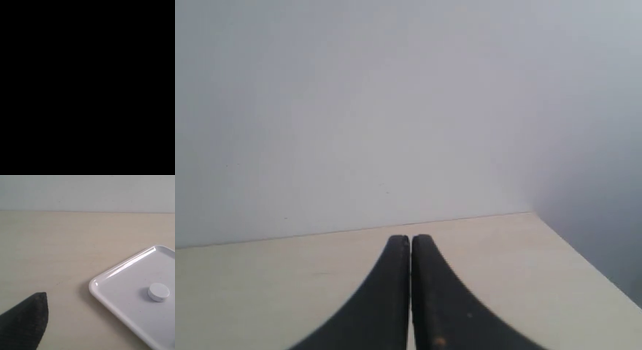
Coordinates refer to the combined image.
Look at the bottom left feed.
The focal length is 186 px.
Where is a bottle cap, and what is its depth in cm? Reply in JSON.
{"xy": [158, 292], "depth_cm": 35.7}
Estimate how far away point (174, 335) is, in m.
0.301
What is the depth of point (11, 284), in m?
0.362
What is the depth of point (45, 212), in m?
0.648
